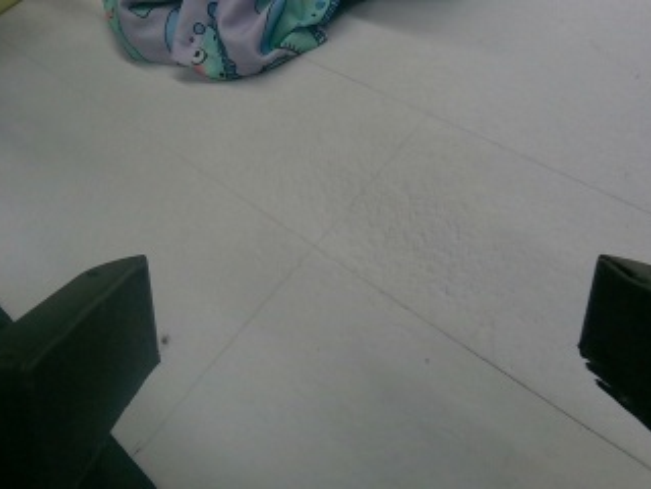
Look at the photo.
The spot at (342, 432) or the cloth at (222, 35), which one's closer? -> Closer: the spot at (342, 432)
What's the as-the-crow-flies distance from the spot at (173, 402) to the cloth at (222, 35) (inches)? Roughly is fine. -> It comes to 7 inches.
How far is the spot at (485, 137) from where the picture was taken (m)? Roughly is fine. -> Roughly 0.21 metres from the viewpoint.
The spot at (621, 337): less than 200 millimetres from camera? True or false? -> true
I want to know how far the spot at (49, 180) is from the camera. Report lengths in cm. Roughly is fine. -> Depth: 24 centimetres.
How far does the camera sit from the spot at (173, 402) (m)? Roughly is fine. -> The spot at (173, 402) sits about 0.17 metres away.
